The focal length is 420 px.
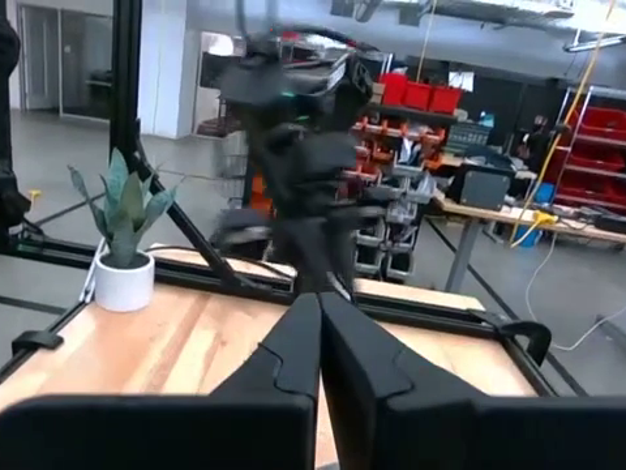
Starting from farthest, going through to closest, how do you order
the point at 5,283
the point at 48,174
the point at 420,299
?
the point at 48,174 > the point at 5,283 > the point at 420,299

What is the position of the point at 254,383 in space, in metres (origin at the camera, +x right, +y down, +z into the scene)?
(-0.009, 0.022, 0.061)

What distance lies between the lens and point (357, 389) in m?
0.071

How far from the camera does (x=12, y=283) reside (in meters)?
2.189

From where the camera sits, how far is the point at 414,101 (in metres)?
2.254

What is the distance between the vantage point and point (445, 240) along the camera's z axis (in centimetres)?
403.3

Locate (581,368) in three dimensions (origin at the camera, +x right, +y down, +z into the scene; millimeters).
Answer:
(1486, 747, 2476)

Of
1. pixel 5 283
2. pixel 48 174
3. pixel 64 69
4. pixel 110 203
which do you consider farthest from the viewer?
pixel 64 69

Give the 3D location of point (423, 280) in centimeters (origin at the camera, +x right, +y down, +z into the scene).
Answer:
(79.3, 32.9, 316.2)

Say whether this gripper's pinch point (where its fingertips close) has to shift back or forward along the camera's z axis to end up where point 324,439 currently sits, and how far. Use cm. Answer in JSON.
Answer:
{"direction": "forward", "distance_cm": 38.9}

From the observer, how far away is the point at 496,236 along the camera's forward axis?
448.0 centimetres

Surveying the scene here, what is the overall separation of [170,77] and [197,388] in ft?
16.468

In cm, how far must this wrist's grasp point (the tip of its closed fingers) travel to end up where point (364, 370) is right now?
4.2

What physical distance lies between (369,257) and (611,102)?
381.5 cm

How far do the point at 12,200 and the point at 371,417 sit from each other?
2.897ft

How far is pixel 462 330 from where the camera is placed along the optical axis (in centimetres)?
80.5

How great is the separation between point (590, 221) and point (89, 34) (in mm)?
4861

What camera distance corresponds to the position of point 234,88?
0.377 metres

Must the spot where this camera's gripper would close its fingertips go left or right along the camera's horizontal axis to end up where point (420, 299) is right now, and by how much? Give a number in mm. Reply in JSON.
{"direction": "right", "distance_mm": 219}

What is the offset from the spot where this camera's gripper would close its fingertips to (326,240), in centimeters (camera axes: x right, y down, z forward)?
(1.1, -1.4, 28.6)

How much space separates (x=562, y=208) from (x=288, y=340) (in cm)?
289.6

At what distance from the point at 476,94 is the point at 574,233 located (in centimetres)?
278.4

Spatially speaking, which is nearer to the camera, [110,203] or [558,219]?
[110,203]

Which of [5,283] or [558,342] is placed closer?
[5,283]

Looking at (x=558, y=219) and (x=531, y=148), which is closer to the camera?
(x=558, y=219)

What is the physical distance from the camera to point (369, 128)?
2.294 meters

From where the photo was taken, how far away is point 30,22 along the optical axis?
13.946 feet
